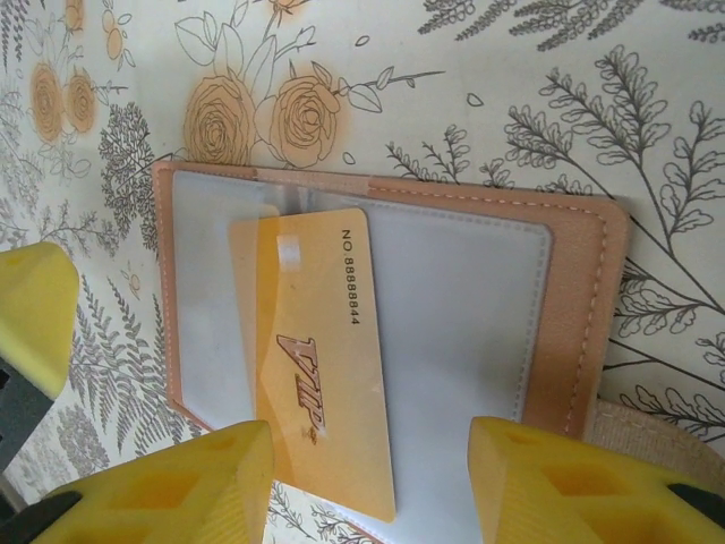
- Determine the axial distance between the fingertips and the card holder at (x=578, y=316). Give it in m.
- 0.010 m
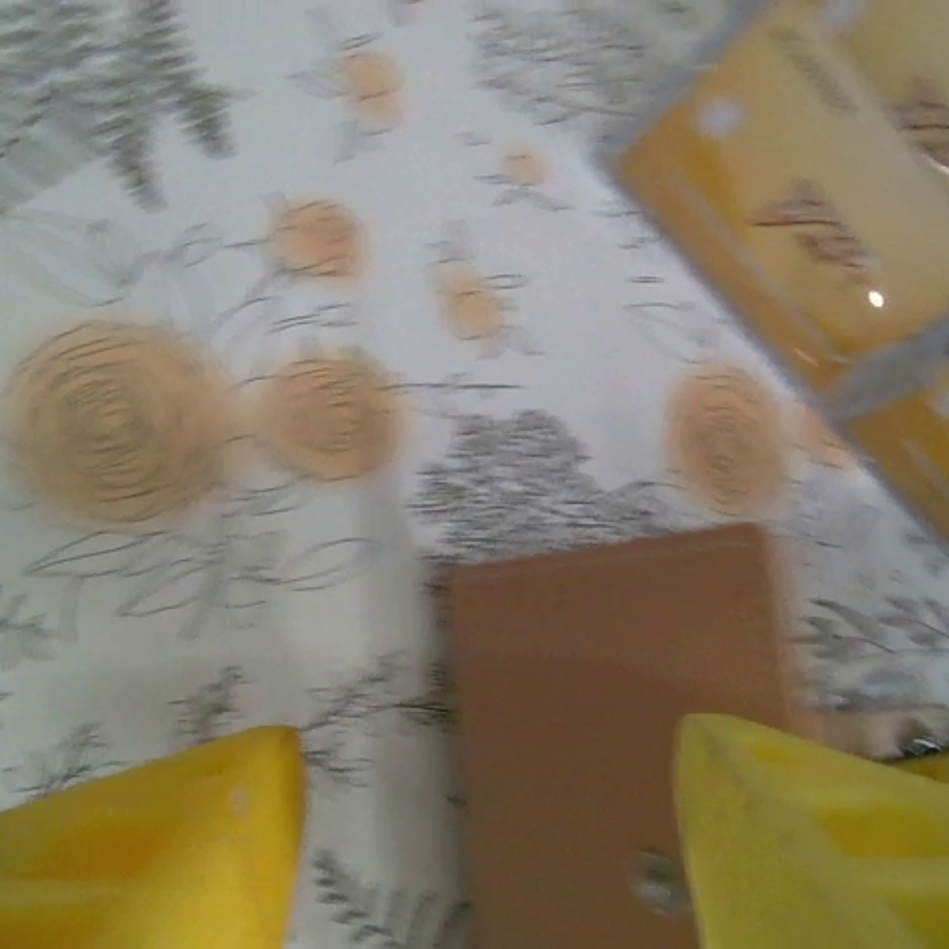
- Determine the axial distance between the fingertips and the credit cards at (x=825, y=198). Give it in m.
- 0.131 m
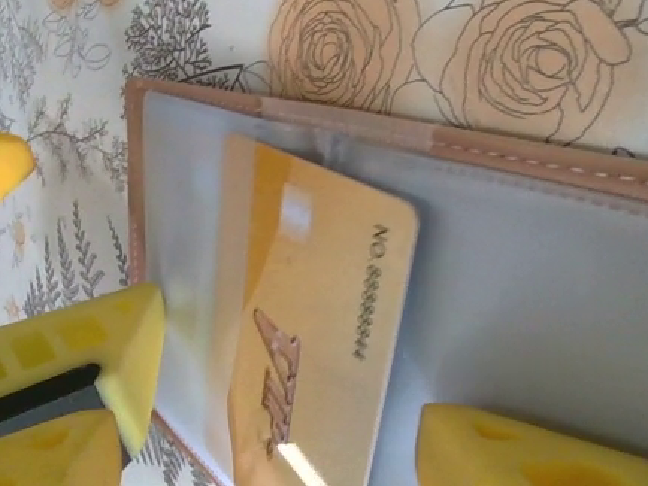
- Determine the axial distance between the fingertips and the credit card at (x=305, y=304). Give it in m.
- 0.030 m
